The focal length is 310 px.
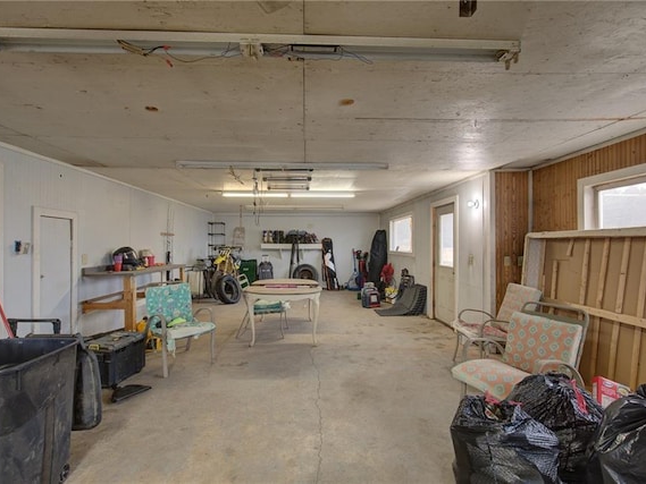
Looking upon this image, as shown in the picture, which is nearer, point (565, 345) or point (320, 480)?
point (320, 480)

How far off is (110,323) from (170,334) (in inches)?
84.5

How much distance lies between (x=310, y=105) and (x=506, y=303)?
3.20m

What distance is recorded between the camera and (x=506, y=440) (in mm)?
1425

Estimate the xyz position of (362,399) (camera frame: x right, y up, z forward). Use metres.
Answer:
(0.34, -1.40, 2.75)

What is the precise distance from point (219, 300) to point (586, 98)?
22.9ft

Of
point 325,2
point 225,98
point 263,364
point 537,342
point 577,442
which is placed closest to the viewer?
point 325,2

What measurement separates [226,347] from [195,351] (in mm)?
384

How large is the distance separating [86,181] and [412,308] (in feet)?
19.0

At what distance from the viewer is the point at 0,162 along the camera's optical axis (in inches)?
111

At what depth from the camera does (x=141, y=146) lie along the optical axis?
3062mm

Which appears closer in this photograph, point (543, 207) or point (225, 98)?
point (225, 98)

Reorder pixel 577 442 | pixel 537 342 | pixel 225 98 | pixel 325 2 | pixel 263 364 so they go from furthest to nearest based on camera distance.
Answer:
pixel 263 364, pixel 537 342, pixel 225 98, pixel 577 442, pixel 325 2

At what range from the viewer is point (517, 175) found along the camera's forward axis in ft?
13.4

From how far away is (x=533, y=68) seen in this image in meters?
1.79

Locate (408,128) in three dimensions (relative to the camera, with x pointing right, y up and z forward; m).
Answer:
(0.72, 0.97, 2.67)

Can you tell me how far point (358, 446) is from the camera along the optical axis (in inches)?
83.1

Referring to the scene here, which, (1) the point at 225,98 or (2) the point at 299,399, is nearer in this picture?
(1) the point at 225,98

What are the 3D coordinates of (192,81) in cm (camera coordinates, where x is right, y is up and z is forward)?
(-79, 98, 184)

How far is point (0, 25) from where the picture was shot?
54.0 inches

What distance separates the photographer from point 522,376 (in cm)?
221

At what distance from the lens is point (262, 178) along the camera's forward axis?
14.9ft

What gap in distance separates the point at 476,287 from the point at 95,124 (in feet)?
15.6
